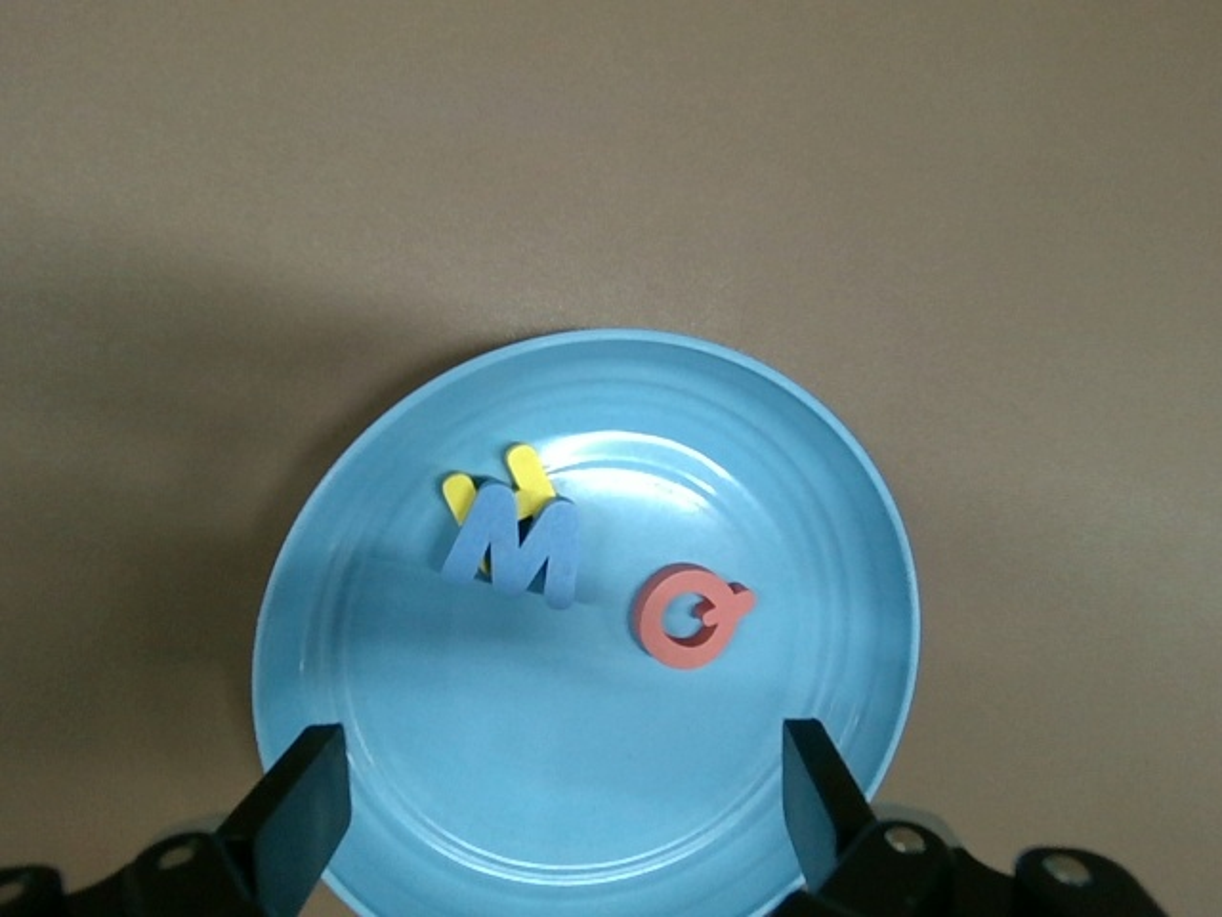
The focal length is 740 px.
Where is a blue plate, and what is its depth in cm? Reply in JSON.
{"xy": [545, 772], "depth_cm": 23.3}
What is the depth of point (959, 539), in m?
0.263
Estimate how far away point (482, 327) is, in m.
0.217
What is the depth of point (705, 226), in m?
0.228
